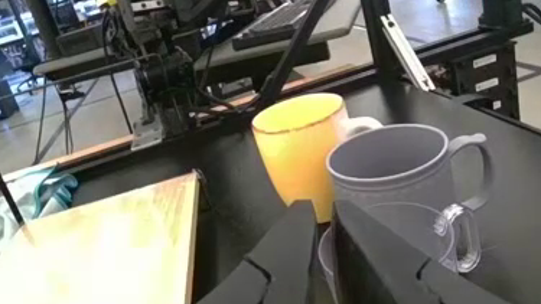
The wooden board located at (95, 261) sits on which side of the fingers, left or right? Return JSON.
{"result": "left"}
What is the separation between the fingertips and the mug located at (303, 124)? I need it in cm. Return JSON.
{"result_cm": 28.2}
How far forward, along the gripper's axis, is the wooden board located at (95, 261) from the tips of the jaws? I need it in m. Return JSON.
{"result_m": 0.244}
